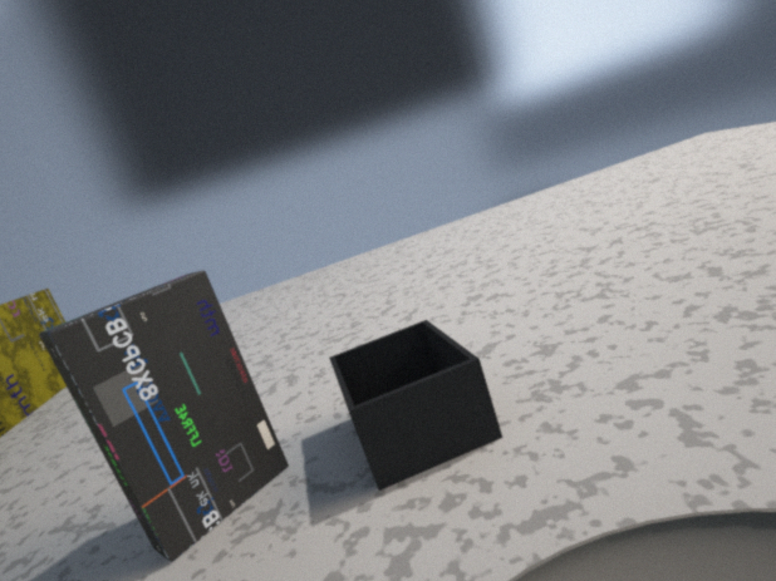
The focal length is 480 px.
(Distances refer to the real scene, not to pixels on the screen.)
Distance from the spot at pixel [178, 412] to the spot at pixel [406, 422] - 10.2 cm
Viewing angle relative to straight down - 77°
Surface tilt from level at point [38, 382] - 90°
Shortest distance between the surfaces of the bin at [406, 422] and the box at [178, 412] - 4.0 cm
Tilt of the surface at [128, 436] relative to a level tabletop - 90°
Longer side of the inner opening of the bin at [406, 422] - 7.1 cm
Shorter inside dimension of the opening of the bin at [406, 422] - 5.5 cm
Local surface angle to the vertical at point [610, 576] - 60°
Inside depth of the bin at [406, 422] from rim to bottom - 3.7 cm
